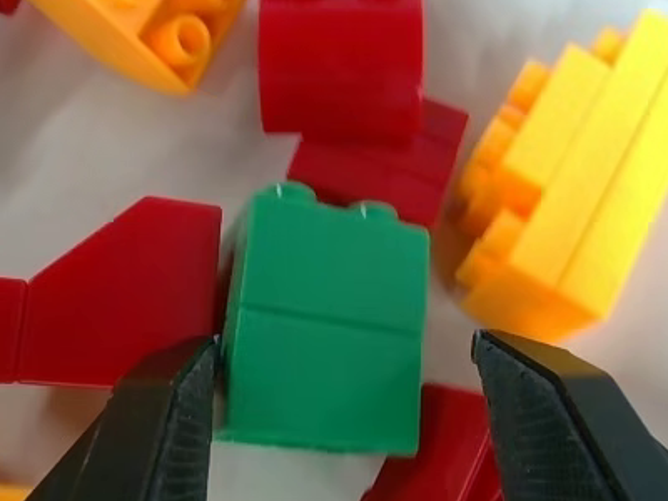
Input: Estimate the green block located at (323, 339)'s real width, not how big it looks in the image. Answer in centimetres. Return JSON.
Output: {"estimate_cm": 3.2}
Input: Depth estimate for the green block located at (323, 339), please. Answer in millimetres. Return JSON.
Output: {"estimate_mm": 102}
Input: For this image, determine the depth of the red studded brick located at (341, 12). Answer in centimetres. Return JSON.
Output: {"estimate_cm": 11.0}
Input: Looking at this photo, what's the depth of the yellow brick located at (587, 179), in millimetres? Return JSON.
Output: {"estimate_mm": 106}
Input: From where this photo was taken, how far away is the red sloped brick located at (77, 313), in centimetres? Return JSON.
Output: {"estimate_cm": 10.0}
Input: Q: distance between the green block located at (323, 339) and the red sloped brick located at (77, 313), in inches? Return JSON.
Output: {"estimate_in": 1.5}
